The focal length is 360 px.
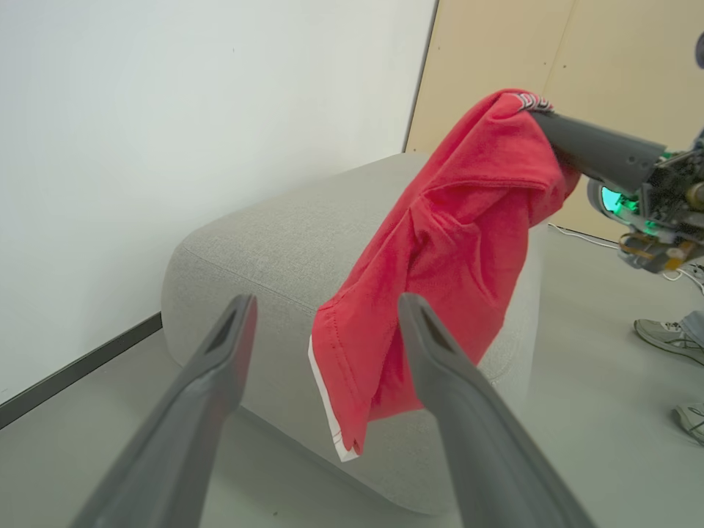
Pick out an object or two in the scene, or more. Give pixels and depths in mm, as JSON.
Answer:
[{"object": "garment", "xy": [452, 235], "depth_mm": 177}, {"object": "grey seat", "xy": [276, 242], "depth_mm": 532}]

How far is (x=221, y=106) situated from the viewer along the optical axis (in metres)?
0.755

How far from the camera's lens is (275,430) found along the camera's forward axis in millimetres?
656

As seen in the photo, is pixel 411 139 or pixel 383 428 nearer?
pixel 383 428

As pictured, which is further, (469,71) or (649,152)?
(469,71)

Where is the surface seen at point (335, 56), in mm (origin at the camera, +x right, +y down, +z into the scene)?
(-49, -633, 1068)

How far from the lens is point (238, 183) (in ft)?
2.960

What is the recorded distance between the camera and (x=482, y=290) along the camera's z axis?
19.0cm

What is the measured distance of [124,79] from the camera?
55.6 cm

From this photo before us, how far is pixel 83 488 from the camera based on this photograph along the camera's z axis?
527 mm

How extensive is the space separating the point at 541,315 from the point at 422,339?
1222 millimetres

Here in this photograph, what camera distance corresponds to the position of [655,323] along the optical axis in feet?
3.598

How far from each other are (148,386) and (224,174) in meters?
0.497

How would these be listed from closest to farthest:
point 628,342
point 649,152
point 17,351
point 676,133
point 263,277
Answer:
point 649,152 → point 263,277 → point 17,351 → point 628,342 → point 676,133

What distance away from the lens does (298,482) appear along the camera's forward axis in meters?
0.590

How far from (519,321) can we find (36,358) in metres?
0.796

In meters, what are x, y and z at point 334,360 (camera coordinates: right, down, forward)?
(-0.010, 0.056, 0.209)

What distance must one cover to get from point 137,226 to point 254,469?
505 millimetres
